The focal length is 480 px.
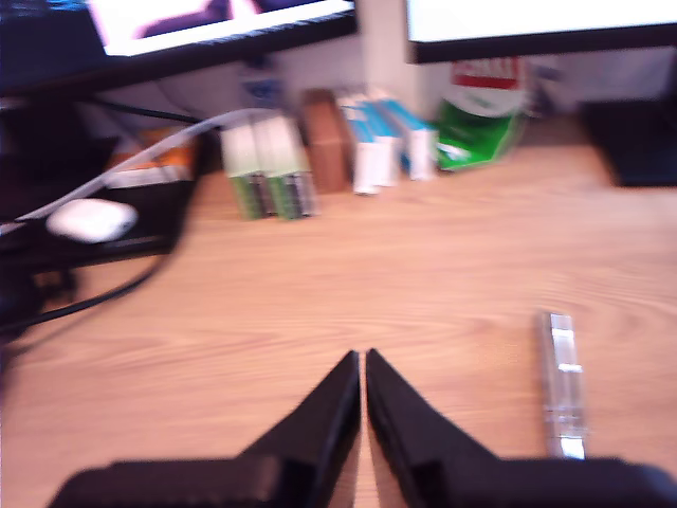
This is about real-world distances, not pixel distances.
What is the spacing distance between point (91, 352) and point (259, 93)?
343mm

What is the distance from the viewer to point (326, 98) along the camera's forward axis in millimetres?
544

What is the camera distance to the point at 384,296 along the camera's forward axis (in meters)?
0.357

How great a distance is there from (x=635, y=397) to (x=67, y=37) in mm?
481

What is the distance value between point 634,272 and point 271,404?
26.8cm

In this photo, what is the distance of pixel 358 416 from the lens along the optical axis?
115 mm

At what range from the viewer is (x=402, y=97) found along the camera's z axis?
579mm

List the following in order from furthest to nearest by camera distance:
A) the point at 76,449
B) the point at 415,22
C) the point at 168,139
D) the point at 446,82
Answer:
the point at 446,82
the point at 168,139
the point at 415,22
the point at 76,449

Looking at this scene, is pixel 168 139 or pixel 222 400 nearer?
pixel 222 400

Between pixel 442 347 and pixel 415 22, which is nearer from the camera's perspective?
pixel 442 347

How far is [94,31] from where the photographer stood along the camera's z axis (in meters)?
0.393

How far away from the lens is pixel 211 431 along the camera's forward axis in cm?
28.4

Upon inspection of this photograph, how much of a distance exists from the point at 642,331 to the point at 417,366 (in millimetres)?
143

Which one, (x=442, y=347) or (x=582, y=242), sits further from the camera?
(x=582, y=242)

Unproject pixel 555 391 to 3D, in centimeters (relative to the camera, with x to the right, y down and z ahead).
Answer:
(11.8, 7.4, 27.8)

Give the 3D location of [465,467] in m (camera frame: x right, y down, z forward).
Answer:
(0.013, 0.024, 0.056)

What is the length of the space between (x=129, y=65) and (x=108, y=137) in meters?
0.191

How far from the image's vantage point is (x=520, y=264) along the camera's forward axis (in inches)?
14.45

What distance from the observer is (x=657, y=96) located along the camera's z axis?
1.814 feet

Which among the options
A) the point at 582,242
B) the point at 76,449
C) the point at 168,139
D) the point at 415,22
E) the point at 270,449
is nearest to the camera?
the point at 270,449

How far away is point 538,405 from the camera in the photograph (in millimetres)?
271

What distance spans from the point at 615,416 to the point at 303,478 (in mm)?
251

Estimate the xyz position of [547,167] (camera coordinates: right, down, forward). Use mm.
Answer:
(195, -95, 475)
